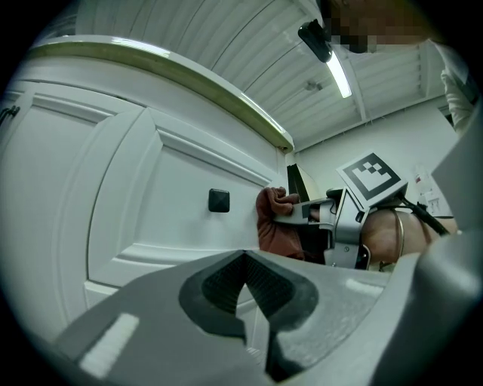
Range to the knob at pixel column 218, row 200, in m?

0.148 m

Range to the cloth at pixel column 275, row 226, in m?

0.189 m

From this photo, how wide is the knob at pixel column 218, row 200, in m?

0.029 m

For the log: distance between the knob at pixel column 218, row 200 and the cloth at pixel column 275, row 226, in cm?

10.9 cm

